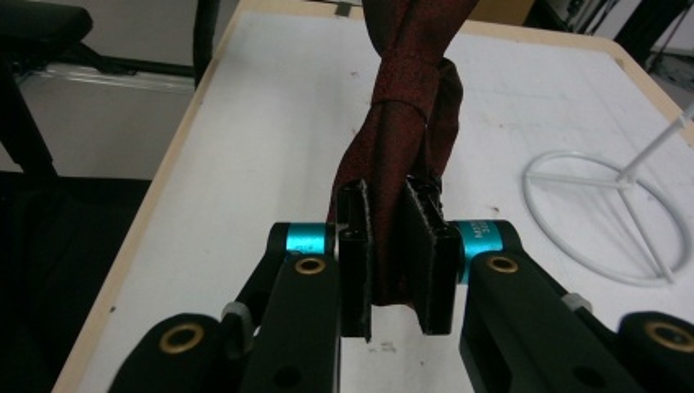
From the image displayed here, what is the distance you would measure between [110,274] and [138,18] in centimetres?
201.7

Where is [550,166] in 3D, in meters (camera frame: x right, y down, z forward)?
(0.191, -0.028, 0.331)

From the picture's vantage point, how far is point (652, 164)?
35.0cm

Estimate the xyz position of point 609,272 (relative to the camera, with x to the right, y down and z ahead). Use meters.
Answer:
(0.191, 0.056, 0.257)

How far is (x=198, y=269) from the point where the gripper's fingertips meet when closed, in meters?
0.16

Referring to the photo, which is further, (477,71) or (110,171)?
(110,171)

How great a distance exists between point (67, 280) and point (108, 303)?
0.701 feet

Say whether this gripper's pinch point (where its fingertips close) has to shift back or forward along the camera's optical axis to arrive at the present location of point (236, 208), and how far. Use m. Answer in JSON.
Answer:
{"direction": "forward", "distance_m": 0.148}

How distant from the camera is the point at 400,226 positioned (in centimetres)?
9.2

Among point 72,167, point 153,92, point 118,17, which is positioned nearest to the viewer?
point 72,167

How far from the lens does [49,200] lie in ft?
1.38

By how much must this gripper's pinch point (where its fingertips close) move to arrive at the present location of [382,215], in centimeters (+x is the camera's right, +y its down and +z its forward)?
(0.0, -0.2, -2.1)

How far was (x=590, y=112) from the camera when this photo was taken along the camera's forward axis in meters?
0.40

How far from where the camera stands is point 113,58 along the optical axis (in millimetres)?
1505

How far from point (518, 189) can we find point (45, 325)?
45.0cm

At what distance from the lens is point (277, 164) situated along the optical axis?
0.962 ft

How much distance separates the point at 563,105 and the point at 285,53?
0.32 m

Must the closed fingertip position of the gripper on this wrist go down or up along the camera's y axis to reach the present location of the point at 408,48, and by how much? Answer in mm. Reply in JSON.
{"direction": "up", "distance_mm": 47}

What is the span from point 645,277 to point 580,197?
0.255 ft

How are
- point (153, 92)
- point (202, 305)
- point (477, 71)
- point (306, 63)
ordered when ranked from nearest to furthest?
point (202, 305), point (306, 63), point (477, 71), point (153, 92)

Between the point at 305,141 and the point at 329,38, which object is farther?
the point at 329,38

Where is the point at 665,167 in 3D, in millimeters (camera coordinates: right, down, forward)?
(315, -28, 349)

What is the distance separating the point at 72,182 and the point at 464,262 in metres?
0.60

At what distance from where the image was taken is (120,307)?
0.21 metres

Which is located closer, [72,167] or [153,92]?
[72,167]

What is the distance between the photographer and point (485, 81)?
1.362 feet

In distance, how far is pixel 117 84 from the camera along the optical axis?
4.711ft
